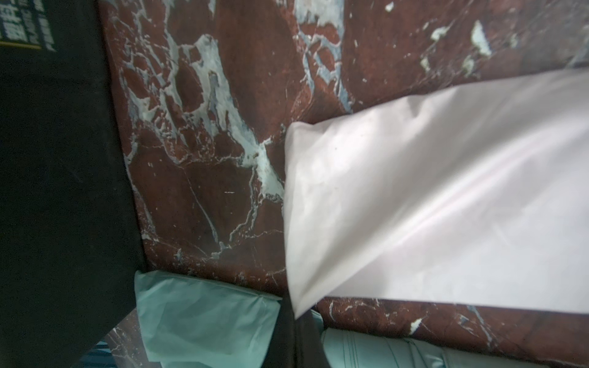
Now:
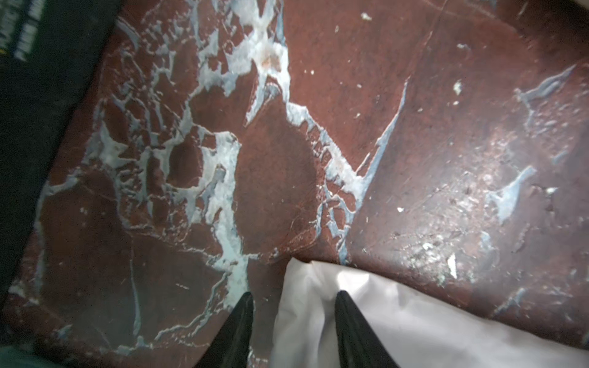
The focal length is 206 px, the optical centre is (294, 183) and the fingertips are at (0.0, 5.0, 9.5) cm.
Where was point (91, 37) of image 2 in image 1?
[84, 14]
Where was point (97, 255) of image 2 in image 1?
[171, 193]
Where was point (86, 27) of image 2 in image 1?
[77, 6]
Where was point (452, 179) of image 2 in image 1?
out of view
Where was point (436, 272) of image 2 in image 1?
[460, 60]
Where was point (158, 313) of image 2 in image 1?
[223, 220]
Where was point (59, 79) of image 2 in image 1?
[84, 60]
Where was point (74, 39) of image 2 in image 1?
[73, 20]
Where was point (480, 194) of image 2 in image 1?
out of view
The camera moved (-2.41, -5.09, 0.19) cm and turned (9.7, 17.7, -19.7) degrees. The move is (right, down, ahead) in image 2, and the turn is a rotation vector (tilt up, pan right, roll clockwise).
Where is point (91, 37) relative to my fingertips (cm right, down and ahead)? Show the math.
Match in image 1: (84, 14)
Lens distortion: small
Without the rotation = (84, 14) rotated by (-9.7, -17.7, 19.7) degrees = (52, -65)
Shift in y = -65 - 37 = -102 px
Pixels from centre = -65 - 183 = -248 px
Depth = (focal length * move down - pixels from centre * move ahead) / shift = (206 * (-5.09) - (-248) * 0.19) / (-102) = (-1048.54 - (-47.12)) / (-102) = -1001.42 / (-102) = 9.8 cm
Right of the camera: about -9.7 cm
Down from the camera: about -6.5 cm
Offset = (right, down, depth) - fingertips = (-9.7, -6.5, 9.8) - (0.0, 5.0, 9.5) = (-9.7, -11.5, 0.3) cm
Would closing now pinch that exact spot? no
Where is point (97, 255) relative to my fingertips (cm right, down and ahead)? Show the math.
Match in image 1: (171, 193)
Lens distortion: small
Without the rotation = (171, 193) rotated by (-9.7, -17.7, 19.7) degrees = (60, 168)
Shift in y = 168 - 255 = -87 px
Pixels from centre = 168 - 183 = -15 px
Depth = (focal length * move down - pixels from centre * move ahead) / shift = (206 * (-5.09) - (-15) * 0.19) / (-87) = (-1048.54 - (-2.85)) / (-87) = -1045.69 / (-87) = 12.0 cm
Right of the camera: about -11.5 cm
Down from the camera: about 4.0 cm
Offset = (right, down, depth) - fingertips = (-11.5, 4.0, 12.0) - (0.0, 5.0, 9.5) = (-11.5, -1.0, 2.5) cm
Would closing now pinch that exact spot? no
